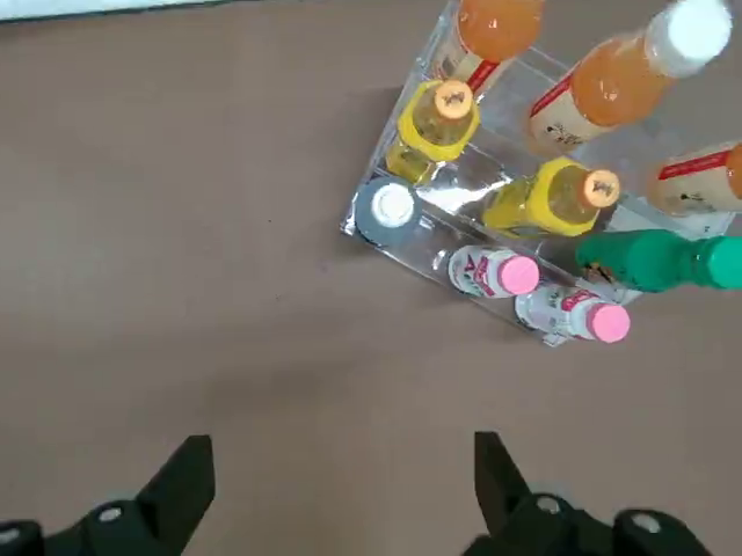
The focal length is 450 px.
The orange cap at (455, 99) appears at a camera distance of 33 cm.
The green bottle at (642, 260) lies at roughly 43 cm from the camera.
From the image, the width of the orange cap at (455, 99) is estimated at 3 cm.
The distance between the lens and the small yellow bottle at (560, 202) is 37 cm.
